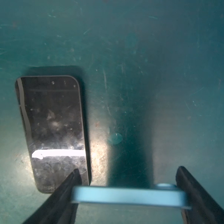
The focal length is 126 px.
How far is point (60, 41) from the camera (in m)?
0.137
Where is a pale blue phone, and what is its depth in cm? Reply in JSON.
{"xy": [129, 197], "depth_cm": 6.7}
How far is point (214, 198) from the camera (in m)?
0.187
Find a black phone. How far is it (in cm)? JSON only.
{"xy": [53, 131], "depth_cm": 15.2}
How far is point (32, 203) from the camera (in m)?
0.182
